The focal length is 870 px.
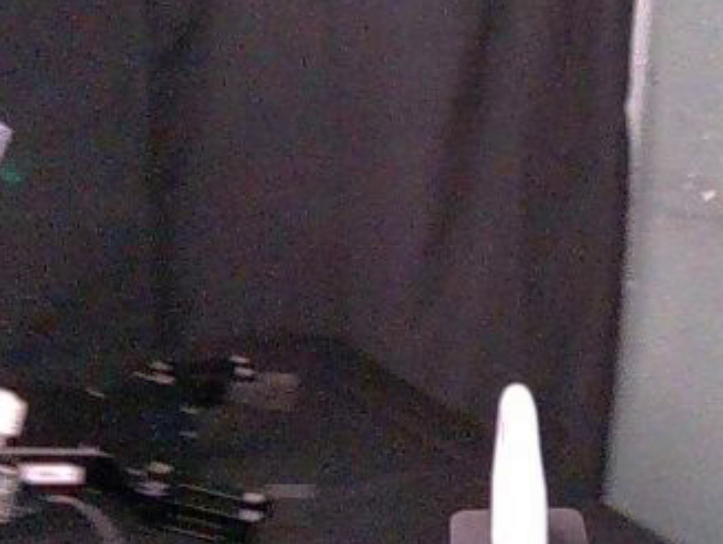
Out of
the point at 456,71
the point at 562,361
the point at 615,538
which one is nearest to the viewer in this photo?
the point at 615,538

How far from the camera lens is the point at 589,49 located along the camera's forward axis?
2.915 ft

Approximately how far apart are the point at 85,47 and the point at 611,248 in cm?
55.8

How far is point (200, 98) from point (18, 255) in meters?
0.219

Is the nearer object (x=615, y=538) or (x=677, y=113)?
(x=615, y=538)

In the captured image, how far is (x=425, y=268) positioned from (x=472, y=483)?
36.6 cm

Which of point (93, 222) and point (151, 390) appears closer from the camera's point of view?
point (151, 390)

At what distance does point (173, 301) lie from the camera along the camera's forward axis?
90.4 centimetres

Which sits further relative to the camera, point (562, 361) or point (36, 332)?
point (562, 361)

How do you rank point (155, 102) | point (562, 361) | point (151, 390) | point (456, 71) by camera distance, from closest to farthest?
point (151, 390), point (155, 102), point (456, 71), point (562, 361)

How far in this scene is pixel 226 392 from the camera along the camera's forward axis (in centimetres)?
47.3

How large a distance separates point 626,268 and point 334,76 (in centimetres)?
38.5

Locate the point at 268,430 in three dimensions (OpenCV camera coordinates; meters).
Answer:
(-0.072, 0.124, 0.711)

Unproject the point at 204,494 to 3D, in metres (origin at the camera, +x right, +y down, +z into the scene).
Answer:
(-0.068, 0.097, 0.399)

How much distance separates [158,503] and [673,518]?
2.317 ft

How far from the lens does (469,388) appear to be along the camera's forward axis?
0.995 m

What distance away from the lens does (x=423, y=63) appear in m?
0.891

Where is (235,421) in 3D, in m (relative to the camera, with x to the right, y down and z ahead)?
(-0.100, 0.120, 0.731)

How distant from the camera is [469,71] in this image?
2.950 ft

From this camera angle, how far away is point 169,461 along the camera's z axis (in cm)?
41.1

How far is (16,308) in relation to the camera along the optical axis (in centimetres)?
84.2

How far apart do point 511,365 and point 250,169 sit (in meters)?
0.366

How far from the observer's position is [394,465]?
654 millimetres
